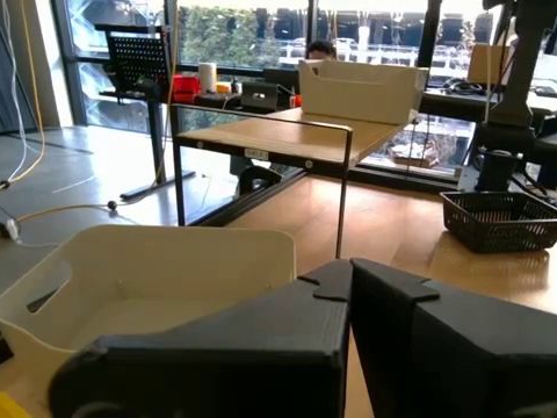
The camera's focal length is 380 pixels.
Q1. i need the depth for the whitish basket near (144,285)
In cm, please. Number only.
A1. 42.4

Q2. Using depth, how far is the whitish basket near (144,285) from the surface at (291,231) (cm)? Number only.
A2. 25.0

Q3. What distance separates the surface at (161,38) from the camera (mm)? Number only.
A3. 2390

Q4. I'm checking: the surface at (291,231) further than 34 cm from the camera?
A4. yes

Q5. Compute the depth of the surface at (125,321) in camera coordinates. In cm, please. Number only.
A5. 39.1

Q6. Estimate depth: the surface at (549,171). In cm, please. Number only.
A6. 101.6

